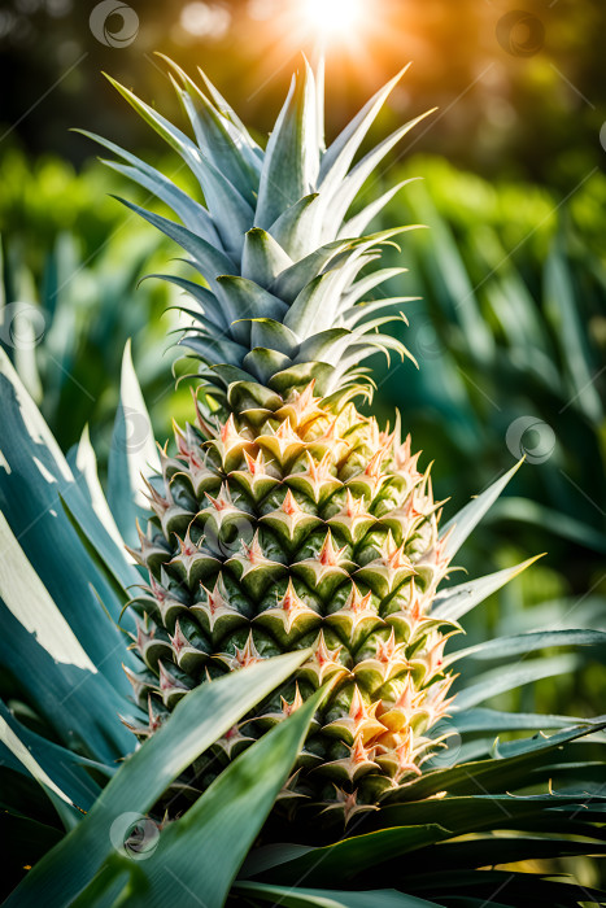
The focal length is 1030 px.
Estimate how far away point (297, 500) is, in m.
0.401
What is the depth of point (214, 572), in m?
0.400
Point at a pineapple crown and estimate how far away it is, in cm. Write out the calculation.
Position in the image: (274, 238)
Edges: (201, 71), (323, 393)
Apparent span = sqrt((323 - 201)^2 + (393 - 71)^2) = 344 px
Actual span: about 14.1 cm
Depth = focal length * actual span / apparent span = 1030 * 14.1 / 344 = 42.2 cm
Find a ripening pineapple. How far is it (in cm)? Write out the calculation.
Position in the image: (292, 458)
Edges: (204, 79), (323, 806)
Apparent span = sqrt((323 - 204)^2 + (806 - 79)^2) = 737 px
Actual span: about 29.3 cm
Depth = focal length * actual span / apparent span = 1030 * 29.3 / 737 = 40.9 cm
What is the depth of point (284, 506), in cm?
39.4
